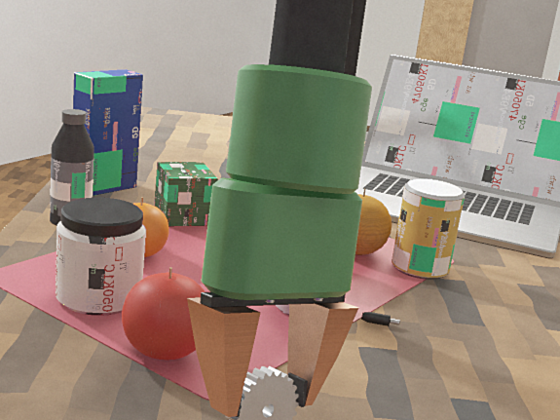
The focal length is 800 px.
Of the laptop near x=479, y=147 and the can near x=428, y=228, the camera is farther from the laptop.
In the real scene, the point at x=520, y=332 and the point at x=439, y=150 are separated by 570mm, point to point.
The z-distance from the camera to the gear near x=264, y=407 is 444mm.
